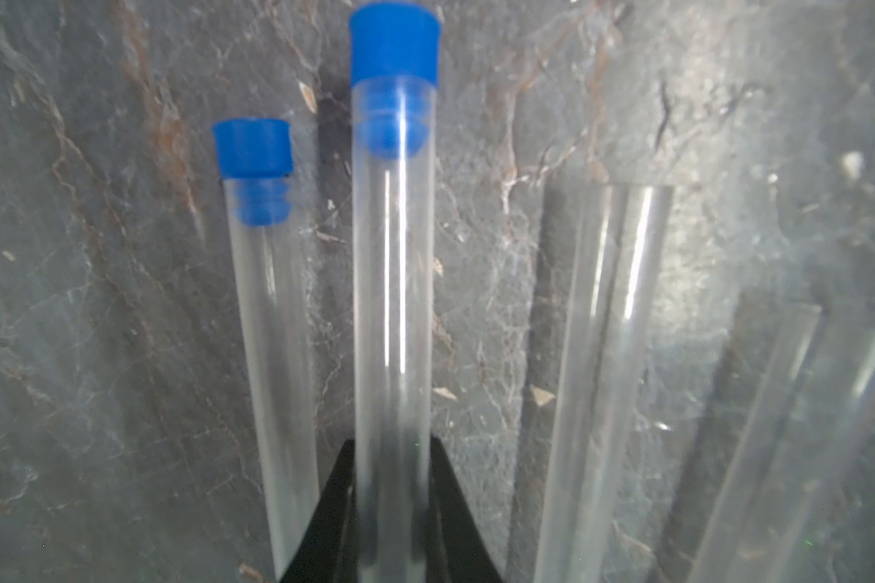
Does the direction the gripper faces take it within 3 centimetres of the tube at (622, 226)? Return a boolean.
false
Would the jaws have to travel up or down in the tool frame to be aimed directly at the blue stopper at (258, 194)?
up
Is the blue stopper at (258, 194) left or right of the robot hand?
left
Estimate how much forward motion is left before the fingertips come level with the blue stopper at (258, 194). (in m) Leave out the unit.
0.015
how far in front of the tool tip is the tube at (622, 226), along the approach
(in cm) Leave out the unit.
1.0
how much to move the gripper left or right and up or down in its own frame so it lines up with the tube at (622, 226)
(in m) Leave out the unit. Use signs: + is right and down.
[0.051, -0.060]
